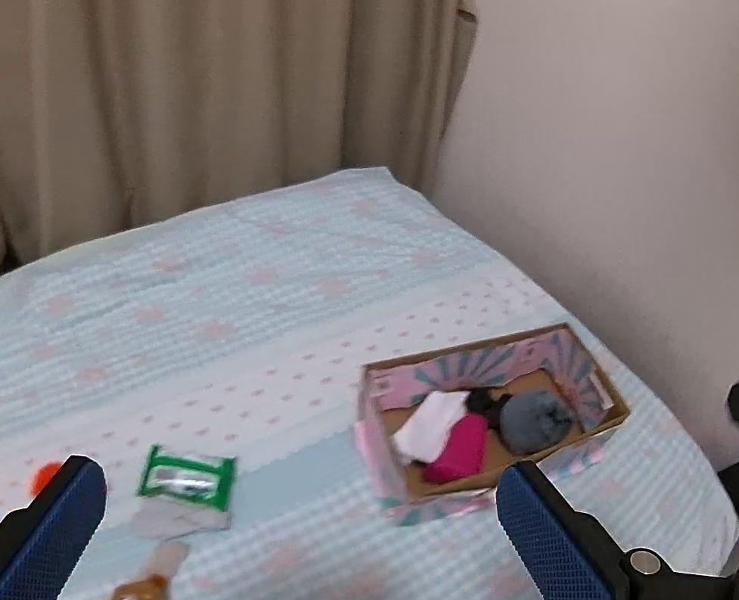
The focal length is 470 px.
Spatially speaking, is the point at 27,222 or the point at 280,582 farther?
the point at 27,222

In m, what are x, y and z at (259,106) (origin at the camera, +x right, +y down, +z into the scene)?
(-0.224, -0.421, 0.925)

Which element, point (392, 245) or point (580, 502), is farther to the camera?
point (392, 245)

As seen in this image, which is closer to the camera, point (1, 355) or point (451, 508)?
point (451, 508)

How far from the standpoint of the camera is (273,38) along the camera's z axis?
847 millimetres

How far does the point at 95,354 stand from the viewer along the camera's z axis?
685 mm

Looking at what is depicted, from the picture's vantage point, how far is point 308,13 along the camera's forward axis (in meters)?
0.873

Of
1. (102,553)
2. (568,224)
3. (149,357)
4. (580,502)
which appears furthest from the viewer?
(568,224)

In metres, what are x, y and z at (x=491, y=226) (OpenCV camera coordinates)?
(0.312, -0.188, 1.155)

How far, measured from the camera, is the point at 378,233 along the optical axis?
0.975 m

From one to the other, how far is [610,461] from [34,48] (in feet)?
3.891

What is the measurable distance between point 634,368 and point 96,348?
1042 millimetres

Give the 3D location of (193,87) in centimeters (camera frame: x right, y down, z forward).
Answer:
(-34.6, -44.8, 84.5)

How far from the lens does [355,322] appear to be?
0.808 m

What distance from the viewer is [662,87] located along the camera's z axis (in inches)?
25.41

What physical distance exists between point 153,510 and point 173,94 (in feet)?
2.488

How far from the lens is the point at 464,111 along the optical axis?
3.618ft

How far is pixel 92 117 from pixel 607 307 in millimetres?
1105

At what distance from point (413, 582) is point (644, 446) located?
44.7cm

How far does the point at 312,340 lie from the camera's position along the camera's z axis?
0.764 meters

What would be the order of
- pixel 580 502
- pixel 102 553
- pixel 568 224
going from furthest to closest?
pixel 568 224, pixel 580 502, pixel 102 553

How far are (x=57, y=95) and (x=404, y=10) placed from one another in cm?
78.0

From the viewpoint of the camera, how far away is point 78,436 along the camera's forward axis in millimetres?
563
